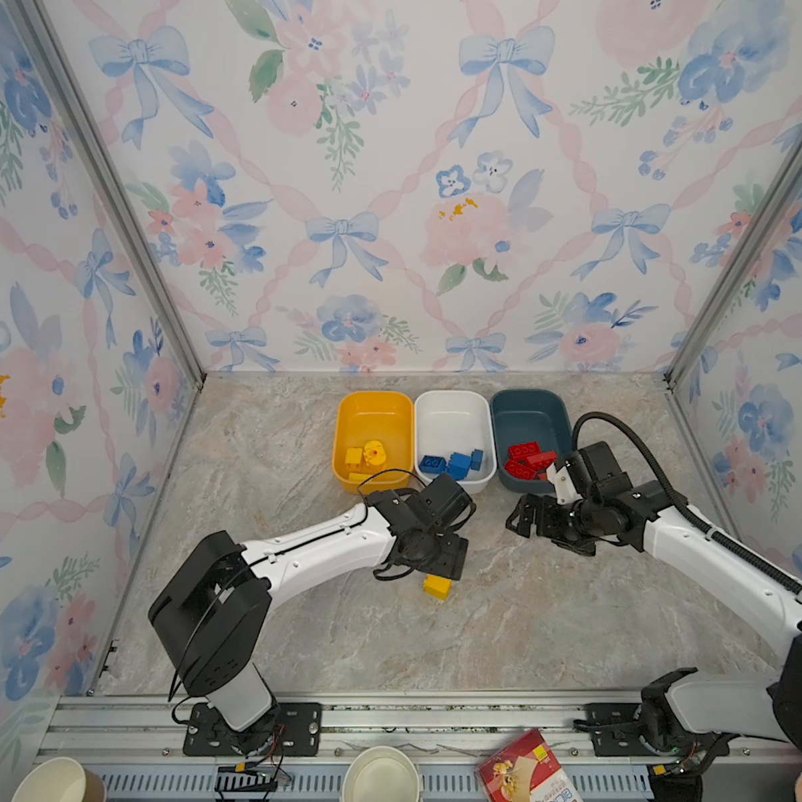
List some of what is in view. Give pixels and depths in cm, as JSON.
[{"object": "dark teal plastic bin", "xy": [540, 417], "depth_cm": 113.4}, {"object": "paper cup", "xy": [56, 776], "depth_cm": 64.7}, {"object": "white paper cup", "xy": [387, 773], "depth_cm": 72.7}, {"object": "red snack box", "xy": [526, 767], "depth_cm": 69.5}]
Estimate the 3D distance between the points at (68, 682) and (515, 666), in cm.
72.0
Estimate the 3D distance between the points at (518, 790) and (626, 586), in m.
0.39
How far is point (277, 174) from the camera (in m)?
0.90
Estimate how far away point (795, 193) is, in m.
0.88
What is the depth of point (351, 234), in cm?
98.7
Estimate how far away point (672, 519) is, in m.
0.57
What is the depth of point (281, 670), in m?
0.81
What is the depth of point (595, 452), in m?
0.67
